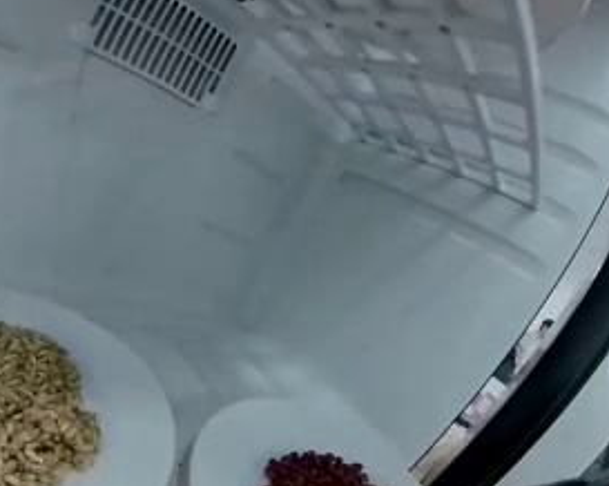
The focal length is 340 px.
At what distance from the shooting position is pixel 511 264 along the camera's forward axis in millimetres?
222

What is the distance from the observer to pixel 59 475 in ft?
0.222

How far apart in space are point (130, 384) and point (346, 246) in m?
0.210

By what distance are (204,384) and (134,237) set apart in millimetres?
113

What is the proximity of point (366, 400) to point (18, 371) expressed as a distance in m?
0.233

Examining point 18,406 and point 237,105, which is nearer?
point 18,406

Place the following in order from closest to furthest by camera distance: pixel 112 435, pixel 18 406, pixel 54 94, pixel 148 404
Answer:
pixel 18 406 → pixel 112 435 → pixel 148 404 → pixel 54 94

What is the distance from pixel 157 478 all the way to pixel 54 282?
0.516 feet

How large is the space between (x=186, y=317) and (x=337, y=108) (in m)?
0.208

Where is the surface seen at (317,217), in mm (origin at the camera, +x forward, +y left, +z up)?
(319, -12, 23)

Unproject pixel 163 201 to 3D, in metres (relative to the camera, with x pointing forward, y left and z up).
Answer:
(0.229, 0.095, 0.032)

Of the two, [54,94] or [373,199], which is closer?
[54,94]

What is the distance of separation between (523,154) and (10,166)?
27.6 centimetres

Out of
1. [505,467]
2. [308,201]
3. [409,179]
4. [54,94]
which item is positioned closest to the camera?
[54,94]

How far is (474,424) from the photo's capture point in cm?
21.3

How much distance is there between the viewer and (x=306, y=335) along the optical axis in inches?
11.41

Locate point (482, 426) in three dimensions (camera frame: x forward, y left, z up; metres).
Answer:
(0.209, -0.134, -0.121)

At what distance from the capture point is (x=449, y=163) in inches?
9.98

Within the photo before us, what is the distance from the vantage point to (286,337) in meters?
0.298

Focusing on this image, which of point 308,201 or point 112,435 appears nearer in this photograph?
point 112,435

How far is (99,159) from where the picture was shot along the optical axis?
0.621 feet

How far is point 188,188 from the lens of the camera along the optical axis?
0.240 meters

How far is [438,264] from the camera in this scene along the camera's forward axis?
9.81 inches
